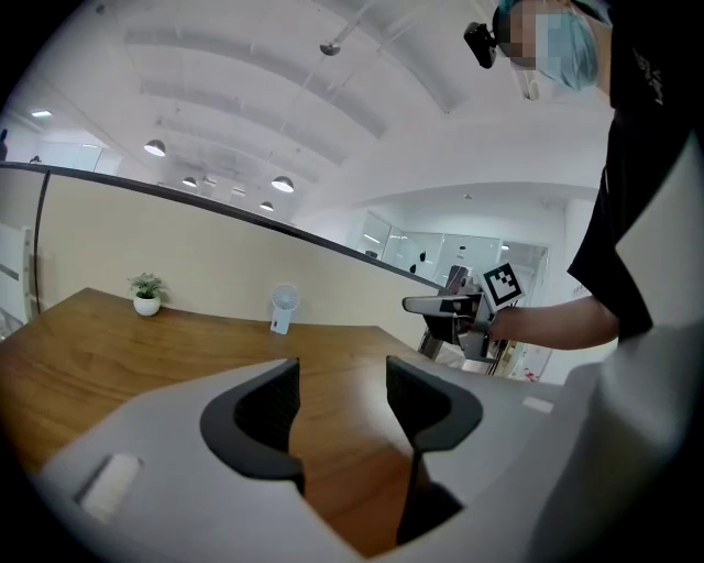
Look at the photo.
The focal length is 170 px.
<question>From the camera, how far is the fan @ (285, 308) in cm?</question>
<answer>40.1cm.</answer>
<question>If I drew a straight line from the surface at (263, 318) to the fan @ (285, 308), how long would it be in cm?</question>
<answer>9.6cm.</answer>
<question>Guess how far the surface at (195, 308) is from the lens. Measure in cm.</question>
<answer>32.7cm.</answer>
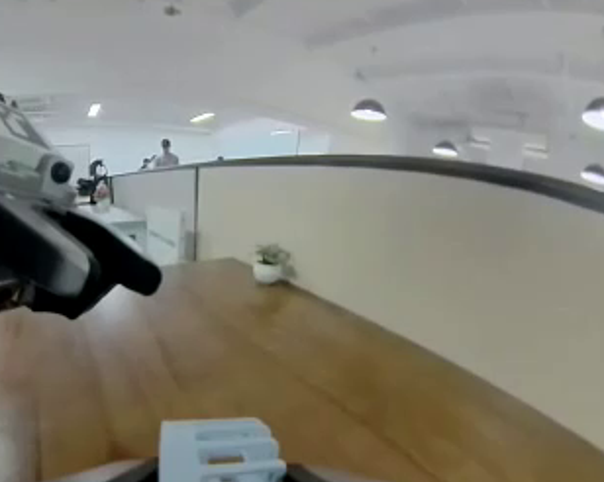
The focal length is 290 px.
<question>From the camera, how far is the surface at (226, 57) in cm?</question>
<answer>425.8cm.</answer>
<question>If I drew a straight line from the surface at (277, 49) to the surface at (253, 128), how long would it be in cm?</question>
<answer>156.7cm.</answer>
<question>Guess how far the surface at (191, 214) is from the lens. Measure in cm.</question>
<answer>107.5cm.</answer>
